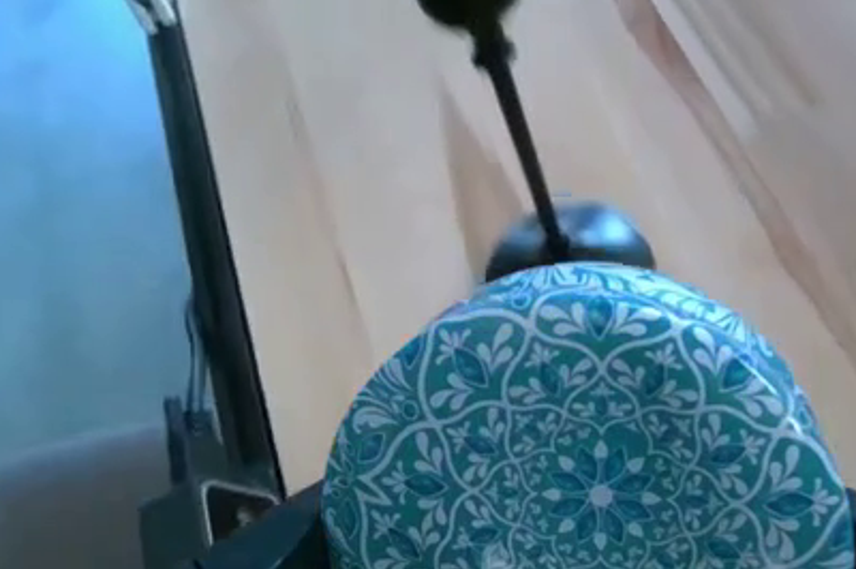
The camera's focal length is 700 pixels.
1. In this picture, how far from the camera is the round blue patterned tin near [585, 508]?
It's about 76 mm away.
